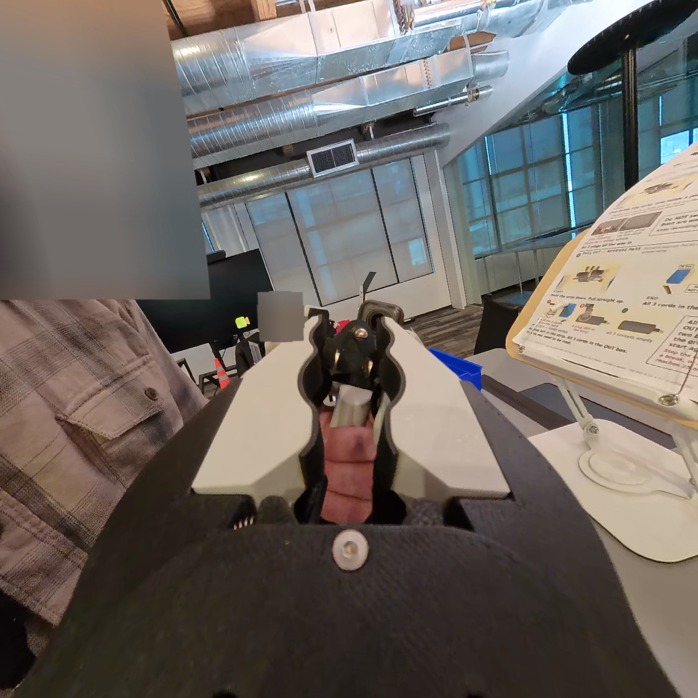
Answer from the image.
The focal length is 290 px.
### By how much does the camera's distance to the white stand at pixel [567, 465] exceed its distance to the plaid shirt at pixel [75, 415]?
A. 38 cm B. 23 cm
B

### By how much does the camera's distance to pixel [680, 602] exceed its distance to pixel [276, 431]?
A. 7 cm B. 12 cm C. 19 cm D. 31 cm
C

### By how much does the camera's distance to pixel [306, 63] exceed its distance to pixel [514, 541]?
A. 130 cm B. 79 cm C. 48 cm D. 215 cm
D

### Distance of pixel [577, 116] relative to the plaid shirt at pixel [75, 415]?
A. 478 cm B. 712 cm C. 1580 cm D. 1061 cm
B

